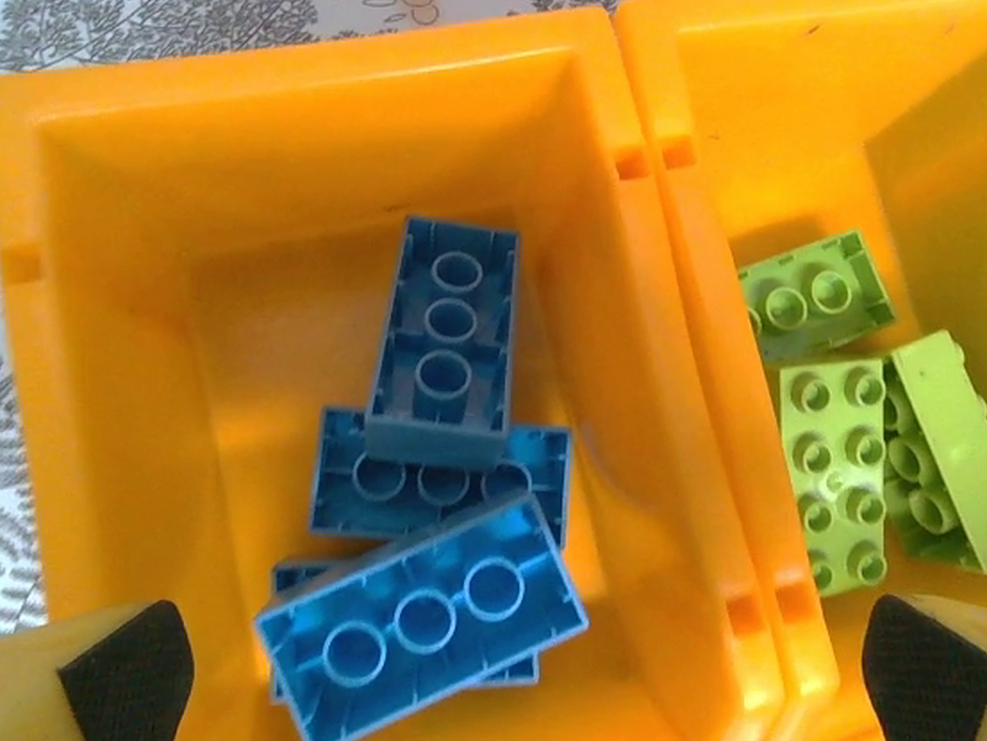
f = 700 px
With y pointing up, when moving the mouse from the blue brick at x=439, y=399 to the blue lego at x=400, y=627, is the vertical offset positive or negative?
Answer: Negative.
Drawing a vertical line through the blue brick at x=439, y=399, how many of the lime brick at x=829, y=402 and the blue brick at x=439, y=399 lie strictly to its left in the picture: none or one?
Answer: None.
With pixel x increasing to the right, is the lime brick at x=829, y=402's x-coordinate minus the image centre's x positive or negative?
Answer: Positive.
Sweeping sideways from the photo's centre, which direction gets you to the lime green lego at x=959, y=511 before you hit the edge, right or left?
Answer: Right.
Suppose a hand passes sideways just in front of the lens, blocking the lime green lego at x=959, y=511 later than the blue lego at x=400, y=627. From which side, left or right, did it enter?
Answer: Left.
